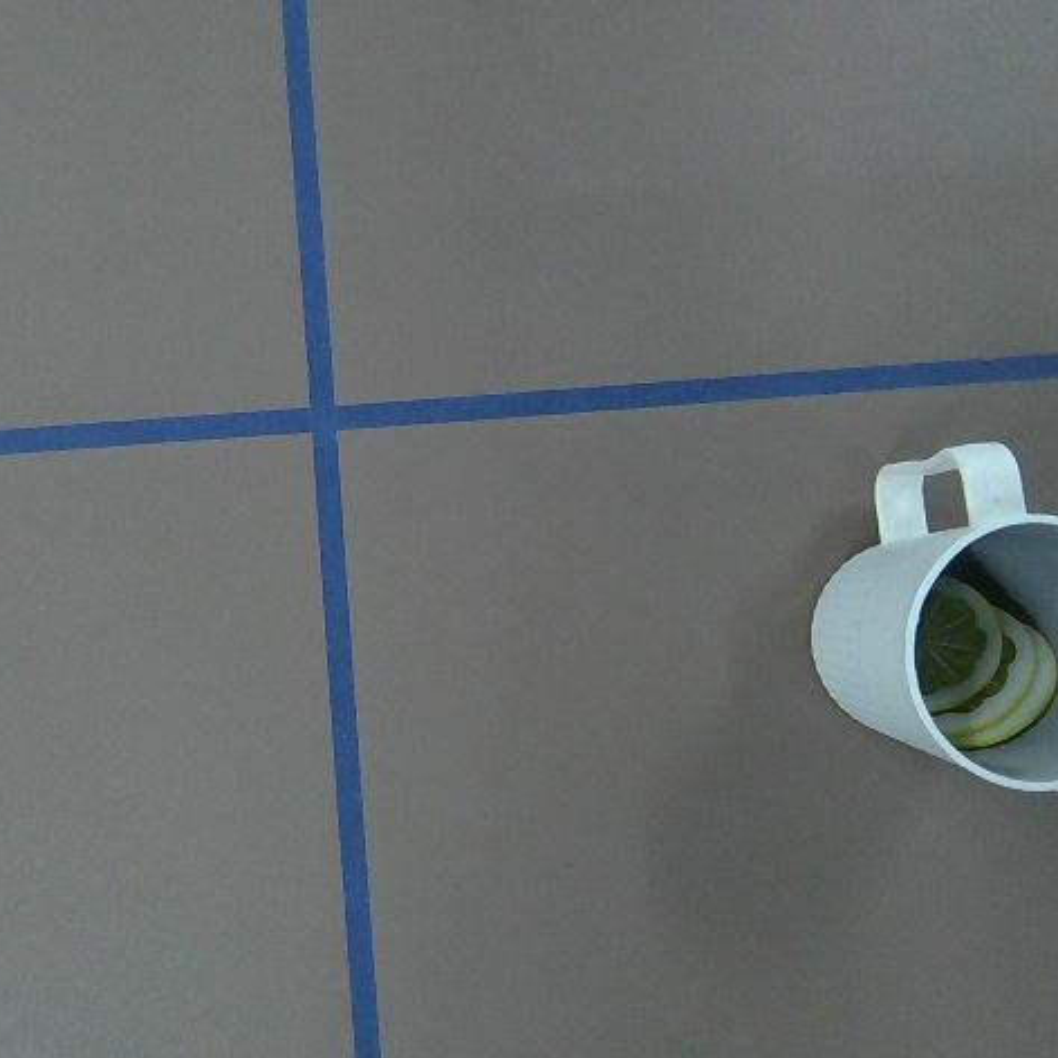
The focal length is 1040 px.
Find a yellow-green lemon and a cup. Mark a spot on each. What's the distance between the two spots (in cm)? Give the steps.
Yellow-green lemon: pixel (980, 662), depth ~ 36.9 cm
Cup: pixel (870, 653), depth ~ 34.7 cm
Offset across the image ~ 4.8 cm
Depth offset = 36.9 - 34.7 = 2.2 cm
Straight-line distance = sqrt(offset across the image**2 + depth offset**2) = sqrt(4.8**2 + 2.2**2) = 5.3 cm
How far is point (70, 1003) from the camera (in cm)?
40.0
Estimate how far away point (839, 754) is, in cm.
40.7
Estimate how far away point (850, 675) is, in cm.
37.0
